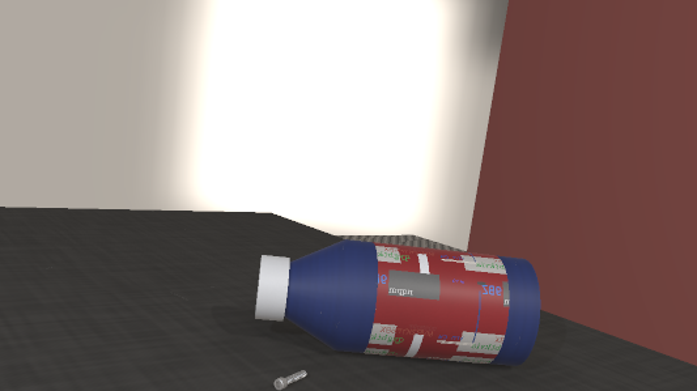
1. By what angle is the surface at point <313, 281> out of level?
Roughly 64 deg
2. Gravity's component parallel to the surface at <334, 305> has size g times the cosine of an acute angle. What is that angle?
Roughly 3 deg
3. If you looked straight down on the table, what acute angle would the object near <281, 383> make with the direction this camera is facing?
Roughly 31 deg
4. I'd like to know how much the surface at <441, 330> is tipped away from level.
Roughly 79 deg
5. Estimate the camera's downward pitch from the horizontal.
Roughly 6 deg
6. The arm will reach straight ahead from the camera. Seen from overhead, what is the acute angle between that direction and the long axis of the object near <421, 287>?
Roughly 82 deg
